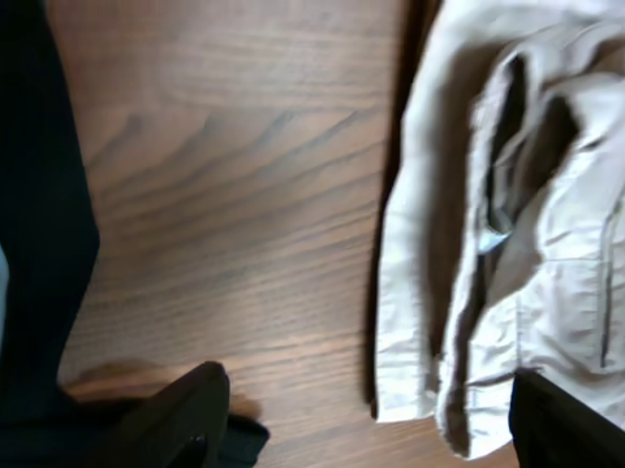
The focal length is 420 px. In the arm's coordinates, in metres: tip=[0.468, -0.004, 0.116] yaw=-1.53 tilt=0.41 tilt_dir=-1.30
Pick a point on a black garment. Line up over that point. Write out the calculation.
Black garment: pixel (20, 169)
Where the gripper would land: (269, 218)
Error right in the image ≈ -0.090 m
Error up in the image ≈ 0.032 m
Image right, in the arm's axes = (cos(yaw), sin(yaw)) = (cos(-1.53), sin(-1.53)) = (0.041, -0.999)
Image up, in the arm's axes = (-sin(yaw), cos(yaw)) = (0.999, 0.041)
Move = error right × image right + error up × image up = -0.090 × (0.041, -0.999) + 0.032 × (0.999, 0.041) = (0.028, 0.091) m
Goal = tip + move = (0.468, -0.004) + (0.028, 0.091) = (0.496, 0.087) m
Length of the move = √(0.028² + 0.091²) = 0.095 m
Lined up already (within 0.02 m)? 0.095 ≥ 0.02, so no
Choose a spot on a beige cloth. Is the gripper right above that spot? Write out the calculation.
Beige cloth: pixel (586, 207)
Where the gripper would land: (269, 218)
Error right in the image ≈ 0.172 m
Error up in the image ≈ -0.004 m
Image right, in the arm's axes = (cos(yaw), sin(yaw)) = (cos(-1.53), sin(-1.53)) = (0.041, -0.999)
Image up, in the arm's axes = (-sin(yaw), cos(yaw)) = (0.999, 0.041)
Move = error right × image right + error up × image up = 0.172 × (0.041, -0.999) + (-0.004) × (0.999, 0.041) = (0.003, -0.172) m
Goal = tip + move = (0.468, -0.004) + (0.003, -0.172) = (0.471, -0.176) m
Length of the move = √(0.003² + (-0.172)²) = 0.172 m
Lined up (within 0.02 m)? 0.172 ≥ 0.02, so no
